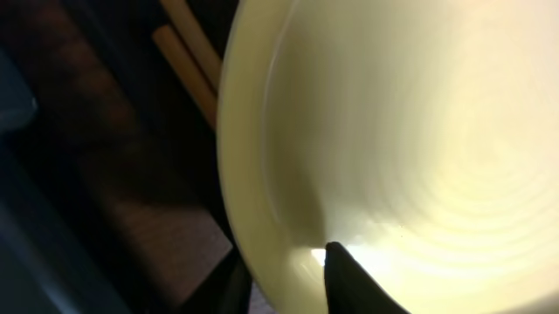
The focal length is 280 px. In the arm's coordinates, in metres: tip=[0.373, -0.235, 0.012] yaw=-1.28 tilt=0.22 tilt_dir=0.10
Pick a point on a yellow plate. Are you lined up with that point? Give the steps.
Yellow plate: pixel (389, 123)
Going straight down, the gripper lands at: (278, 257)
Error right in the picture ~ 0.037 m
Error up in the picture ~ 0.044 m
Picture right, in the arm's axes = (cos(yaw), sin(yaw)) = (cos(-1.28), sin(-1.28)) = (0.287, -0.958)
Picture up, in the arm's axes = (-sin(yaw), cos(yaw)) = (0.958, 0.287)
Move = error right * picture right + error up * picture up = 0.037 * (0.287, -0.958) + 0.044 * (0.958, 0.287) = (0.053, -0.023) m
New position = tip + move = (0.373, -0.235) + (0.053, -0.023) = (0.426, -0.258) m
Distance to move = sqrt(0.053**2 + (-0.023)**2) = 0.058 m
Lined up (within 0.02 m)? 0.058 >= 0.02, so no
